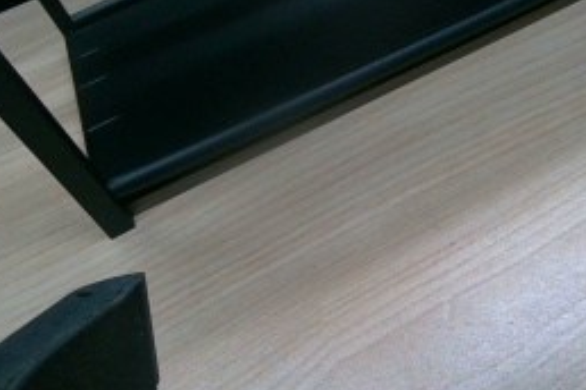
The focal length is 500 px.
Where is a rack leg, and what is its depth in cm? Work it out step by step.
Location: (30, 137)
Edge pixels: (0, 117), (30, 89)
Span in pixels = sqrt((30 - 0)**2 + (117 - 89)**2) = 41 px
True span ~ 1.4 cm
Distance = focal length * true span / span in pixels = 500 * 1.4 / 41 = 17.1 cm
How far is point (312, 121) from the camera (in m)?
0.232
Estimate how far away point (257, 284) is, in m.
0.188
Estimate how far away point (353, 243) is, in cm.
18.9
